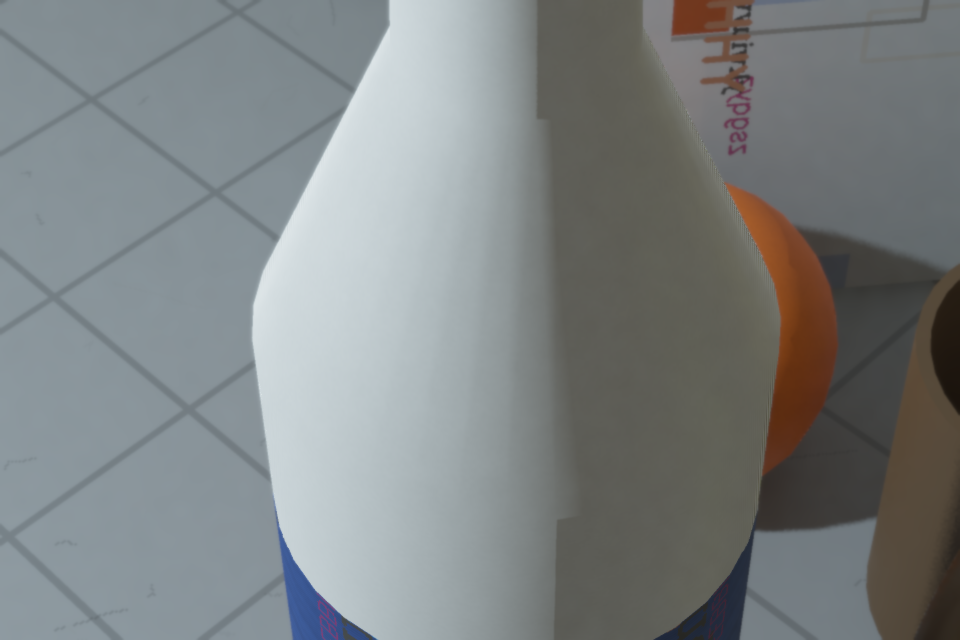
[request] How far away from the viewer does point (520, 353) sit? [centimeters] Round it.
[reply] 27 centimeters
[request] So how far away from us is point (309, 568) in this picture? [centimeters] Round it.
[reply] 31 centimeters
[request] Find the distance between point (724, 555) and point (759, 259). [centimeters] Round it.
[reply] 4 centimeters
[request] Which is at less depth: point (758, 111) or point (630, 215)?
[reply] point (630, 215)
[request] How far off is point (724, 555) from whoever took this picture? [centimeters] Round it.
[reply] 31 centimeters
